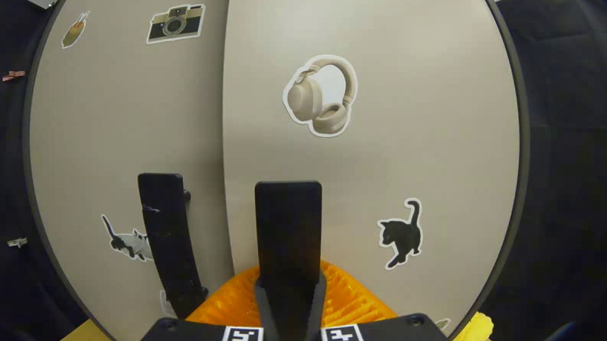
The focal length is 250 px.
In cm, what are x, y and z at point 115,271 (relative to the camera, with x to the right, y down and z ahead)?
(-18.7, 12.3, 17.8)

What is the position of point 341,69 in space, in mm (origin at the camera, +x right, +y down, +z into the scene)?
(22, -64, 127)

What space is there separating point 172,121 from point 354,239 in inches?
6.12

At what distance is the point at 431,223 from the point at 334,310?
0.097 metres

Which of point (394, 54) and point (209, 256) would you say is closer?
point (394, 54)

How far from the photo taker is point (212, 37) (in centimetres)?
14.7

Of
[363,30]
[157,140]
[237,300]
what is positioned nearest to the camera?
[237,300]

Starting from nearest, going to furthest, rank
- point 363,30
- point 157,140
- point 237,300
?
point 237,300, point 363,30, point 157,140

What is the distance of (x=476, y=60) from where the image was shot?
129mm

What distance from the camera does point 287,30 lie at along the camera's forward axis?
0.399 feet

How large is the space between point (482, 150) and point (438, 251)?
8.7 centimetres

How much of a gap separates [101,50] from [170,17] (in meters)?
0.081

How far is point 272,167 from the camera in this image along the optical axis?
134 mm

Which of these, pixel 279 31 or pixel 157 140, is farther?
pixel 157 140

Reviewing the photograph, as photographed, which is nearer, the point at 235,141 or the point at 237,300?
the point at 237,300

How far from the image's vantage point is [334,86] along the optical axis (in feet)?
0.422

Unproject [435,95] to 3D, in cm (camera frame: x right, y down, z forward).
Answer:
(8.4, -5.2, 13.2)

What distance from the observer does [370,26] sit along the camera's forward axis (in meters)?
0.123

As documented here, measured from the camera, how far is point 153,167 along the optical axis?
0.163 m

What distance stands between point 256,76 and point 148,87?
10.0 centimetres

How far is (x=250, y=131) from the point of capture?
0.130 metres

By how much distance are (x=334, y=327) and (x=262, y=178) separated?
94 millimetres

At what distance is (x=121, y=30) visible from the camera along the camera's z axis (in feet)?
0.465
